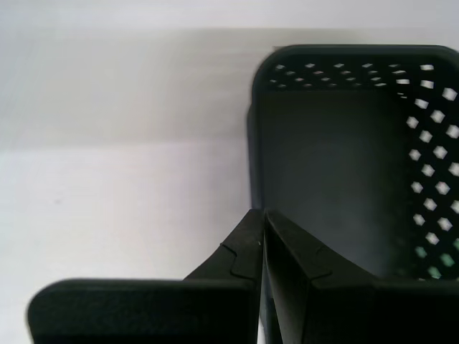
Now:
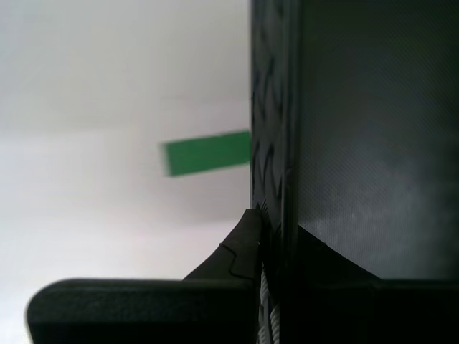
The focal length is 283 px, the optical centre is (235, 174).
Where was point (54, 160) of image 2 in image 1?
hidden
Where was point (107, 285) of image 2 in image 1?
on the gripper
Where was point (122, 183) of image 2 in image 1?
hidden
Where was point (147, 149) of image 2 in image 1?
hidden
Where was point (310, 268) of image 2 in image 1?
on the gripper
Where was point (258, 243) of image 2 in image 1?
on the gripper
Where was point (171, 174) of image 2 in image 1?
hidden
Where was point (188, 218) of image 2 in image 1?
hidden
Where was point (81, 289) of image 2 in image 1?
on the gripper
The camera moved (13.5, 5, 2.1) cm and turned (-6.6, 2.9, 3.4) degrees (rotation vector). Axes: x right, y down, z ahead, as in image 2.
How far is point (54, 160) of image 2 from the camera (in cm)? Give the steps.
Match in image 1: hidden, so can't triangulate
Depth by eye ≈ 20.2 cm
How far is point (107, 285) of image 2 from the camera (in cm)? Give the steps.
Match in image 1: it moves with the camera, so can't triangulate
Depth by eye ≈ 3.4 cm
